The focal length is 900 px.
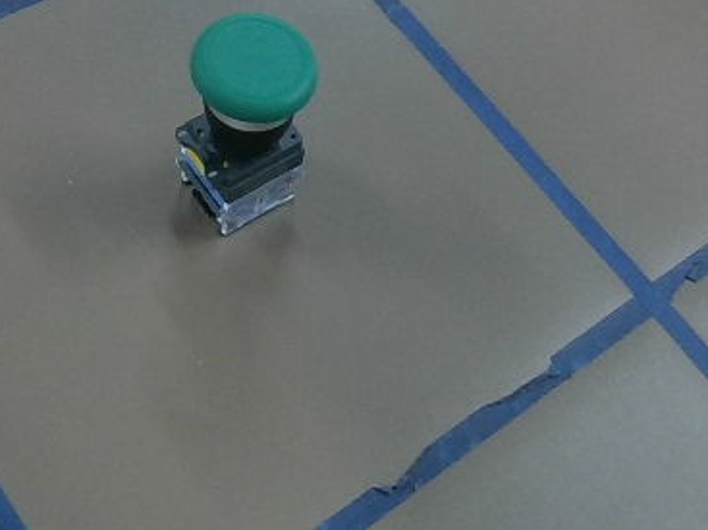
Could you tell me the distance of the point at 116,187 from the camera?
331 millimetres

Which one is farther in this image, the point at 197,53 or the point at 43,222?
the point at 43,222

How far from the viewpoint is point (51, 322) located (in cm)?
30.5

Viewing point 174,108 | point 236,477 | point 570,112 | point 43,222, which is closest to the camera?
point 236,477

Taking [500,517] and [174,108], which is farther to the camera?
[174,108]

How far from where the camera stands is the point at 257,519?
290 mm

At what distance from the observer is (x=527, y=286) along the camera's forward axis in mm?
344

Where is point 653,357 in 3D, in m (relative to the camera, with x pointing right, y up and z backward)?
(0.113, -0.035, -0.341)

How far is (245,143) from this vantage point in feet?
0.95

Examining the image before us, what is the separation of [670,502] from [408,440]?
97 mm

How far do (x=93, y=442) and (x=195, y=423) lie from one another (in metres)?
0.03

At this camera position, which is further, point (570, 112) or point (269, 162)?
point (570, 112)

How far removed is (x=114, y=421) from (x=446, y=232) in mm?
142

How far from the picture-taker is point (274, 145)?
30.4cm

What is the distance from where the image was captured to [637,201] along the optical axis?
37.0 centimetres

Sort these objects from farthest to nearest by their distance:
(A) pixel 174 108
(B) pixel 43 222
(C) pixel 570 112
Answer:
(C) pixel 570 112
(A) pixel 174 108
(B) pixel 43 222

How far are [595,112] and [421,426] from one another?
0.16m

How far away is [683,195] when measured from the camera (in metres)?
0.38

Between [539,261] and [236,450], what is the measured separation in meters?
0.14

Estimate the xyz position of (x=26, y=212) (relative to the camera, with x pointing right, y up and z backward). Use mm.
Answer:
(-118, 19, -320)

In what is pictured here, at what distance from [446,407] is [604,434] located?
0.06m

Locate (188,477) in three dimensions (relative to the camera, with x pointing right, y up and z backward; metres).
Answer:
(-0.055, -0.070, -0.291)

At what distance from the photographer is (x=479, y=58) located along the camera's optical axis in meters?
0.39
